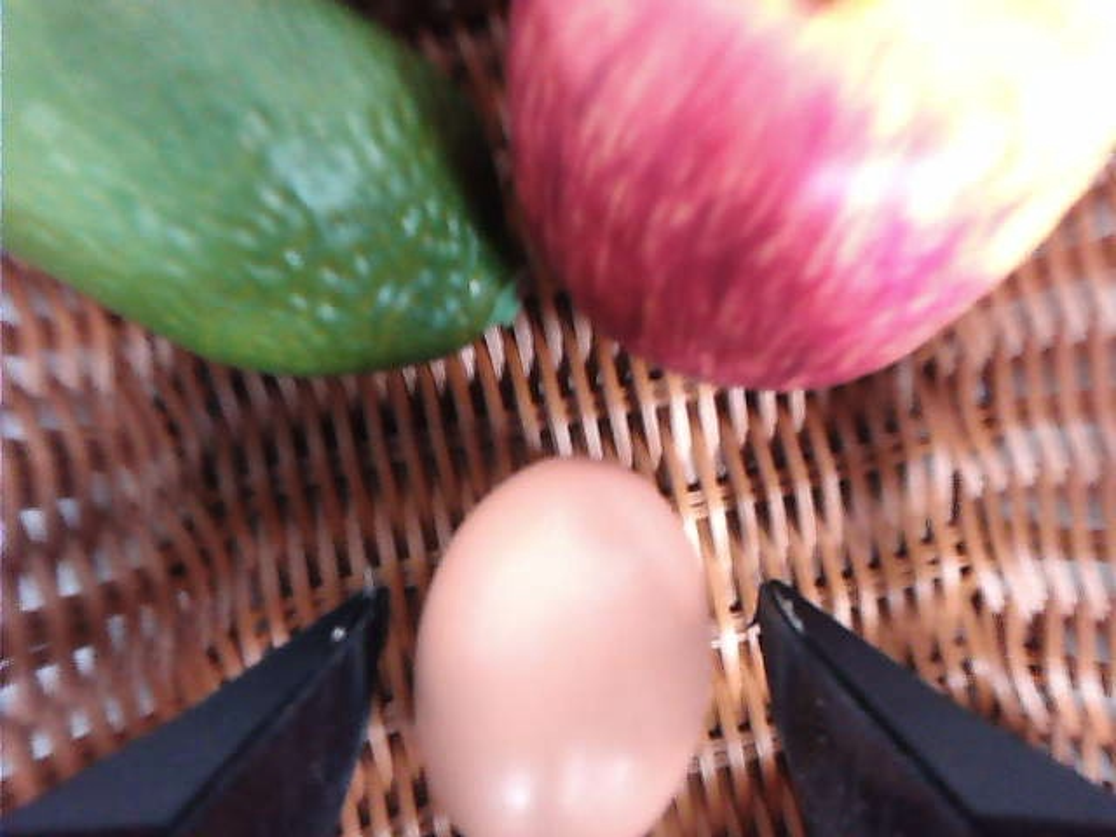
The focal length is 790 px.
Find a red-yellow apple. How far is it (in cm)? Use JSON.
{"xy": [802, 175], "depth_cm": 7.3}
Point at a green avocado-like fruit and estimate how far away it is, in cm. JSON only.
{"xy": [229, 183], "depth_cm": 9.0}
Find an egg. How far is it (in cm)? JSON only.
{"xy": [562, 651], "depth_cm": 10.2}
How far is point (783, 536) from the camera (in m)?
0.143
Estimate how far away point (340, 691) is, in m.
0.103
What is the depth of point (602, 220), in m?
0.084
